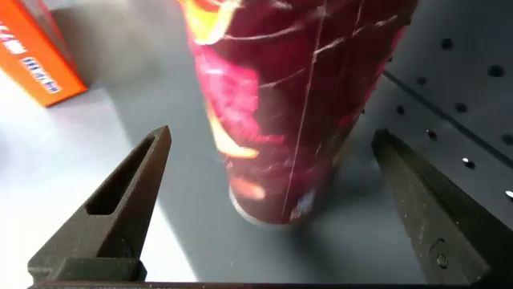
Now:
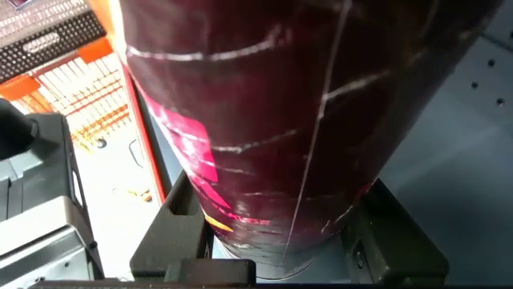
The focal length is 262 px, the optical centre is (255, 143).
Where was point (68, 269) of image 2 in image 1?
out of view
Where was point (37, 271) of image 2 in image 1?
out of view
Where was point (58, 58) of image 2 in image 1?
out of view
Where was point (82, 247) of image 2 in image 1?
out of view
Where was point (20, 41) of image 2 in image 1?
out of view
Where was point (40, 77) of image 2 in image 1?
out of view
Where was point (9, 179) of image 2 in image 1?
out of view
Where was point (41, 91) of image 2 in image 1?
out of view
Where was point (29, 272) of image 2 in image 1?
out of view
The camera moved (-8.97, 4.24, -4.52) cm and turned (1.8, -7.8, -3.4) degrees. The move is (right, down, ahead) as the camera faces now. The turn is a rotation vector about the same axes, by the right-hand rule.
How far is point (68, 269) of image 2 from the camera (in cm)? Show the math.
In image 1: out of view, so can't triangulate
Depth ≈ 35.1 cm
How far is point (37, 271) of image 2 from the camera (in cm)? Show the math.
In image 1: out of view, so can't triangulate
Depth ≈ 34.3 cm
